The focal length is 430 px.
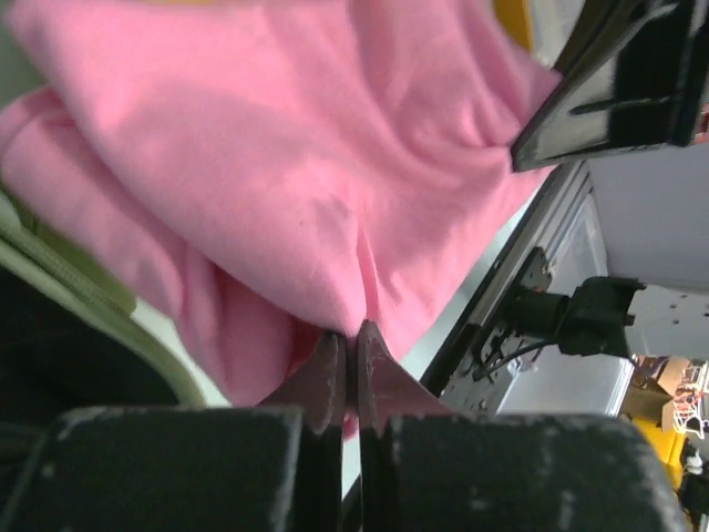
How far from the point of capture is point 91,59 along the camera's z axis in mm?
128

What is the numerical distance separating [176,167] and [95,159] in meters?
0.025

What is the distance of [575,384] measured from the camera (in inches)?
29.16

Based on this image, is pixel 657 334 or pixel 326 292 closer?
pixel 326 292

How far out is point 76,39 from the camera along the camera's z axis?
0.413 ft

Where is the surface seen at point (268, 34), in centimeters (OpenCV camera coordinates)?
(-3.9, -9.9, 17.6)

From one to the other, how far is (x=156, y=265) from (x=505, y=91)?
0.174 metres

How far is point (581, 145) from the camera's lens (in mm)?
219

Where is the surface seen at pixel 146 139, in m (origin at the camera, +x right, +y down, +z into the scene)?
(-0.067, -0.042, 0.131)

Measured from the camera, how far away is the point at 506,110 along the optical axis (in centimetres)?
20.6

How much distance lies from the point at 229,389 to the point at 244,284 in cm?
3.3

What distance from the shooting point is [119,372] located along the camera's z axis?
191mm

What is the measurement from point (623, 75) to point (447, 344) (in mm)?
340

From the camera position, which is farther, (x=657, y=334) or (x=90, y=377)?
(x=657, y=334)

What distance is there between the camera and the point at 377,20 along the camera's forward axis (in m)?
0.196

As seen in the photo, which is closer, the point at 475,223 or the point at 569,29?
the point at 475,223

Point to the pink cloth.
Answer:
[277,167]

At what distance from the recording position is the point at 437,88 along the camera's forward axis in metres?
0.199
